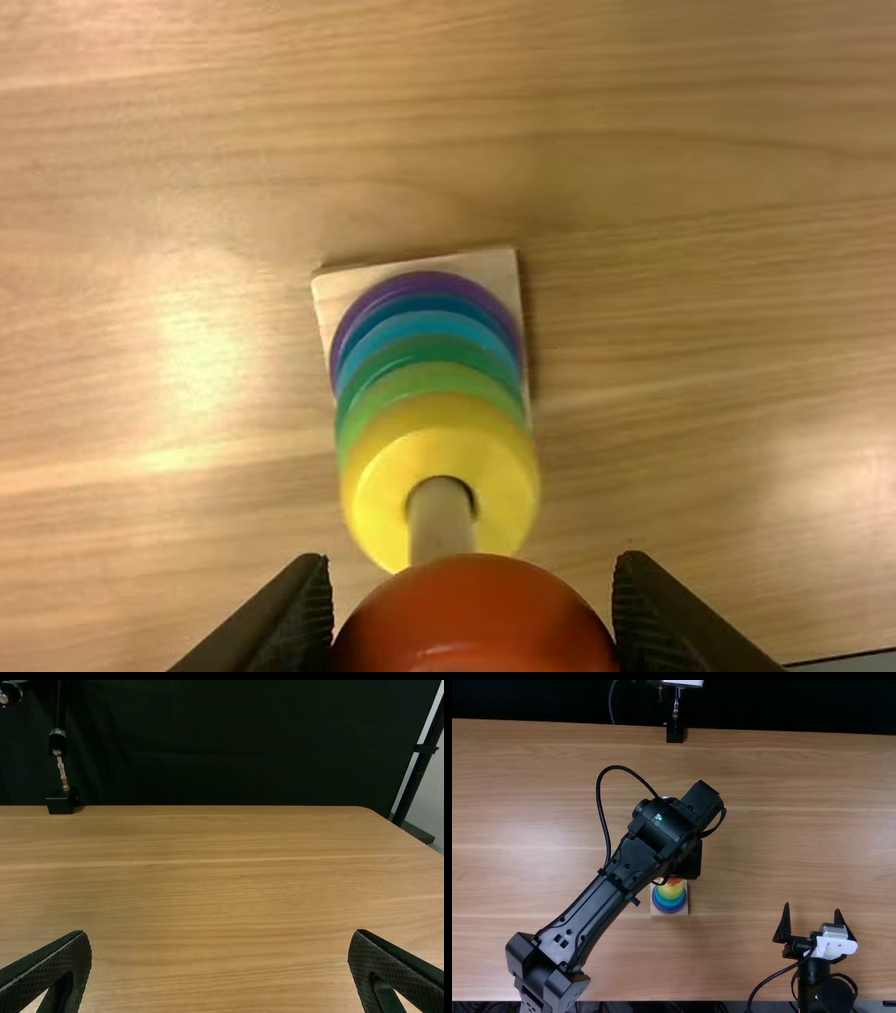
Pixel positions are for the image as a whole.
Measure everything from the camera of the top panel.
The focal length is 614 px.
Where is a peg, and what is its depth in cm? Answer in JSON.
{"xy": [439, 523], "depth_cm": 13.0}
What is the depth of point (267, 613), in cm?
7.4
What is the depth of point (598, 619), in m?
0.07
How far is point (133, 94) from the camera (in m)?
0.23
